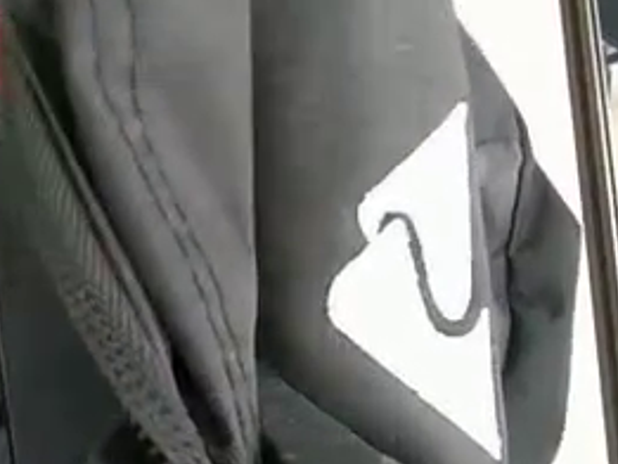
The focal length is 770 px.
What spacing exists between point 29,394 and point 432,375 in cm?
6.0

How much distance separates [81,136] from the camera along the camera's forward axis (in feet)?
0.251

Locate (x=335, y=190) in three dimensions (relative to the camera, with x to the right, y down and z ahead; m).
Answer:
(0.003, -0.005, 0.102)

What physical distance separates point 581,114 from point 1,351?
63.6 cm

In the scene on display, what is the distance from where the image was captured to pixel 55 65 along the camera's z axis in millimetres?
78

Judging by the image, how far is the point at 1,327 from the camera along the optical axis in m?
0.113

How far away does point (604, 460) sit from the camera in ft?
2.009

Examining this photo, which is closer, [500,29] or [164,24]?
[164,24]

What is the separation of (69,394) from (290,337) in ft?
0.130

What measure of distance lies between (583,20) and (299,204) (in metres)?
0.658

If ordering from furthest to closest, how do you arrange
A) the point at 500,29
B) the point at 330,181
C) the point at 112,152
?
the point at 500,29 > the point at 330,181 > the point at 112,152

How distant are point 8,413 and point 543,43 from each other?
2.024 feet

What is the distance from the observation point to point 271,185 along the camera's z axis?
0.100 meters

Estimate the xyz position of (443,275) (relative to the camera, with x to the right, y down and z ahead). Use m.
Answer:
(0.017, 0.006, 0.110)

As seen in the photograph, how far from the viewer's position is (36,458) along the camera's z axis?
0.113m

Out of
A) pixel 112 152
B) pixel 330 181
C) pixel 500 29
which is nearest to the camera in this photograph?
pixel 112 152

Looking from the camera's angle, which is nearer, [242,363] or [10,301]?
[242,363]

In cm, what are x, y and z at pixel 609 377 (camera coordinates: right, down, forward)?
(21.7, 11.0, 63.1)

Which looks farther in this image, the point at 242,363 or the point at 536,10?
the point at 536,10

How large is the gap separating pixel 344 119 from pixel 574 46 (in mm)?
640

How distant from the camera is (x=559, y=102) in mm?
663

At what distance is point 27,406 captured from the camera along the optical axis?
4.45 inches

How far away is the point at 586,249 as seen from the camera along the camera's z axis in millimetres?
658
